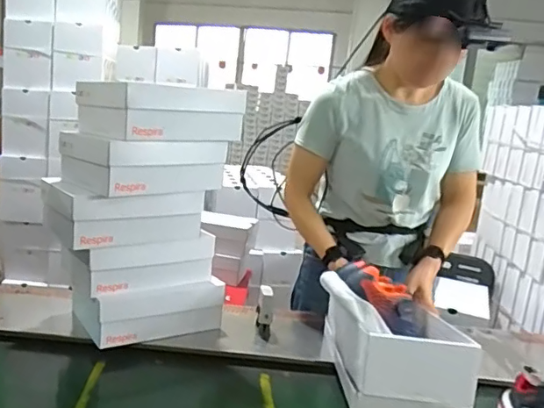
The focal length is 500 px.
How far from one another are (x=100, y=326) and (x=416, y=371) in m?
0.622

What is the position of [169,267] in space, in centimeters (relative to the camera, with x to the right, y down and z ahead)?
(-23.8, 14.5, 112.8)

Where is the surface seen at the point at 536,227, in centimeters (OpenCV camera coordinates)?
(83.5, 7.8, 184.9)

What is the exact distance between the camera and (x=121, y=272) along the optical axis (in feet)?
3.451

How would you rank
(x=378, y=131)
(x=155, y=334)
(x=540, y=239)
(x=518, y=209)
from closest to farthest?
(x=155, y=334) < (x=378, y=131) < (x=540, y=239) < (x=518, y=209)

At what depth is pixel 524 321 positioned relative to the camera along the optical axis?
6.025 ft

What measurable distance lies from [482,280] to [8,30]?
7.837 ft

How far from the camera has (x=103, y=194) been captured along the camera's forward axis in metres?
0.972

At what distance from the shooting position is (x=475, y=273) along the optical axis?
2123mm

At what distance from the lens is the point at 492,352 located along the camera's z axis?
141.8 cm

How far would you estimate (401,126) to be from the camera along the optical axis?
1300mm

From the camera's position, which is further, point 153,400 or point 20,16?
point 20,16

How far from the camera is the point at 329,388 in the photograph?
3.754 feet

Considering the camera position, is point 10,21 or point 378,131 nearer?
point 378,131

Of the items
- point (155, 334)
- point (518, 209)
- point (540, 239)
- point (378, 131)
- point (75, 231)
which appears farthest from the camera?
point (518, 209)

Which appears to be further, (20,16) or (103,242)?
(20,16)

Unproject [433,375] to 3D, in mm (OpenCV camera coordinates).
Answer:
(277, 308, 973)

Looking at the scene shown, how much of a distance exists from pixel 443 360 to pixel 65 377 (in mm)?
867

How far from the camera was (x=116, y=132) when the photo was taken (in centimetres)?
95.2

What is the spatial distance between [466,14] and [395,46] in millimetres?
168

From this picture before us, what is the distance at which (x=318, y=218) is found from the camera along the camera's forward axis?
137.8cm

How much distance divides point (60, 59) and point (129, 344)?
1689mm

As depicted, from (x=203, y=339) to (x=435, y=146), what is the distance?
71.8 cm
